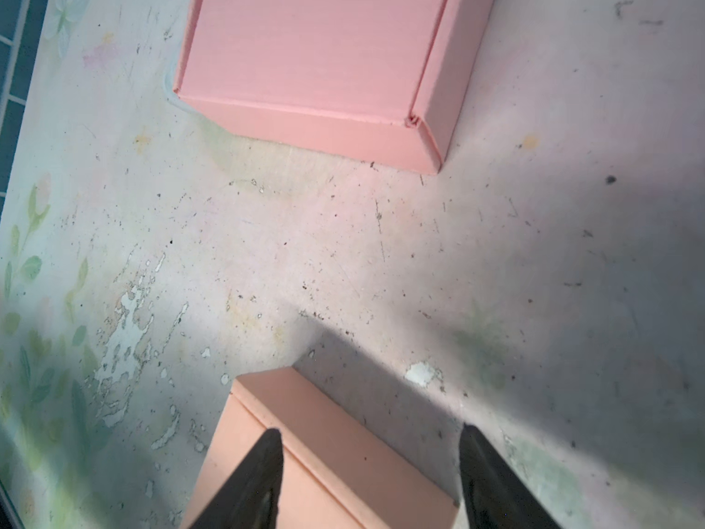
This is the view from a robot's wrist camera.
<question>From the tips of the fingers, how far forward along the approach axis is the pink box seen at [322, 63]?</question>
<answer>about 0.092 metres</answer>
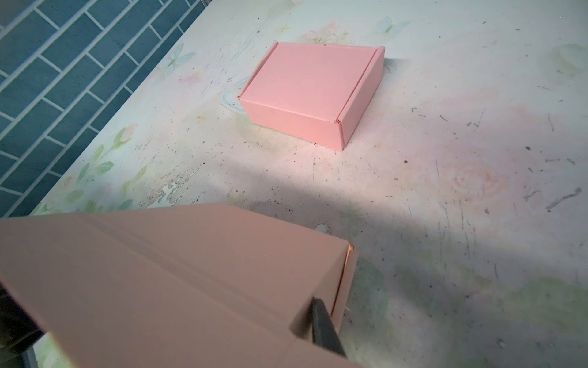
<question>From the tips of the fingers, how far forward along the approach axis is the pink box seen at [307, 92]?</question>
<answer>about 0.197 metres</answer>
